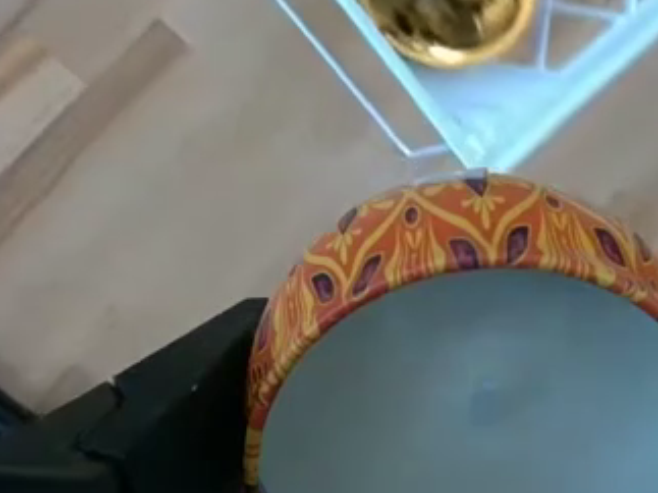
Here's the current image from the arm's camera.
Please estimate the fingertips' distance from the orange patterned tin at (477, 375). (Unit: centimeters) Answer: 2.2 centimeters
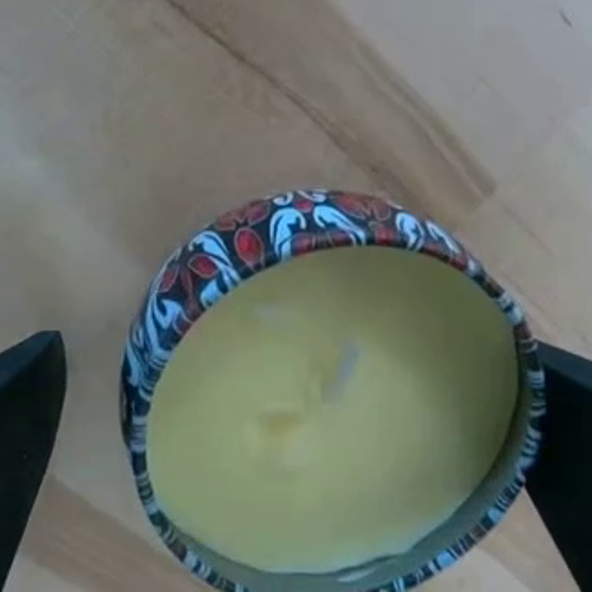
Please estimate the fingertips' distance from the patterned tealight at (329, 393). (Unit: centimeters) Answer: 1.4 centimeters
